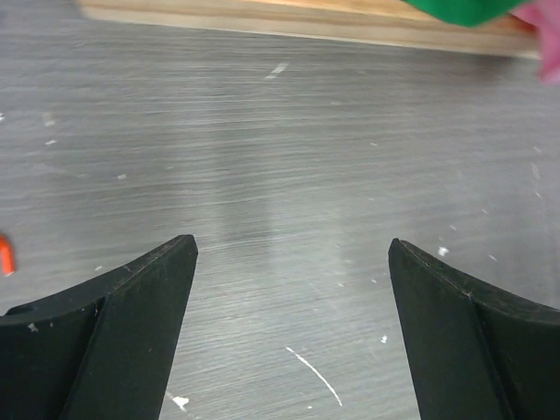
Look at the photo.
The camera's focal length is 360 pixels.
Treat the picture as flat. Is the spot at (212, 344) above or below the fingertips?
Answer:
Below
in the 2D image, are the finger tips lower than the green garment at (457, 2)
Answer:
Yes
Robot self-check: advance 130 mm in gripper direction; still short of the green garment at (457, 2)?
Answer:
Yes
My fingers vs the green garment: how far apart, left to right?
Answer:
Right 137 mm
